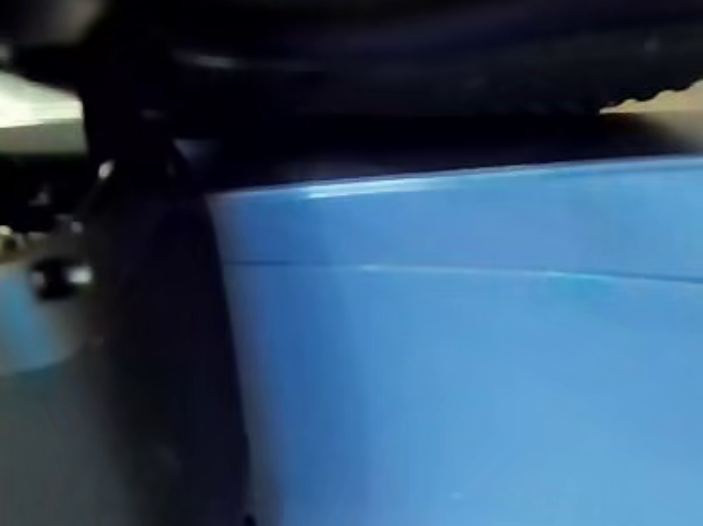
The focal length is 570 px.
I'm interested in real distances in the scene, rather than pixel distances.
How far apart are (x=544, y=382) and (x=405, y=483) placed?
0.087 ft

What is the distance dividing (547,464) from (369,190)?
46 millimetres

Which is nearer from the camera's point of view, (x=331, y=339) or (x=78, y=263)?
(x=78, y=263)

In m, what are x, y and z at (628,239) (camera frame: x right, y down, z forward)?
(0.029, -0.002, 0.063)

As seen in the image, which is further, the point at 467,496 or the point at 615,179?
the point at 467,496

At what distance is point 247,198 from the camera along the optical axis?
65 millimetres

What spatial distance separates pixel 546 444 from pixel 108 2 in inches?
2.82

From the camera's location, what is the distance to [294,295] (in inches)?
2.79

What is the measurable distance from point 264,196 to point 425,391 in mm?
34

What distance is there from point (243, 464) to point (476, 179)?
0.05m

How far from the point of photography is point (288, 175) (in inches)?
2.59

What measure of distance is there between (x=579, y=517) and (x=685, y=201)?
47 mm

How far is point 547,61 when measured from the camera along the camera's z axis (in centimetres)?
5.6

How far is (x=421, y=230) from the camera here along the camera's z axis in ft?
0.21

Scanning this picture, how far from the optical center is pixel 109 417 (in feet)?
0.17

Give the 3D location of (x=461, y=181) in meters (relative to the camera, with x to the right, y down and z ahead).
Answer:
(0.012, -0.009, 0.062)

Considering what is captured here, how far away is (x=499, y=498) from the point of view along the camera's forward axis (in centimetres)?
8.3

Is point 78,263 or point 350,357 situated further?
point 350,357

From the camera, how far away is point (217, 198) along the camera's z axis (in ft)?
0.22

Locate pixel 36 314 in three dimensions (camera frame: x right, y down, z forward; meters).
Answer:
(-0.027, 0.004, 0.047)

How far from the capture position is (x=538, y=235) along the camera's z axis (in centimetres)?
6.4
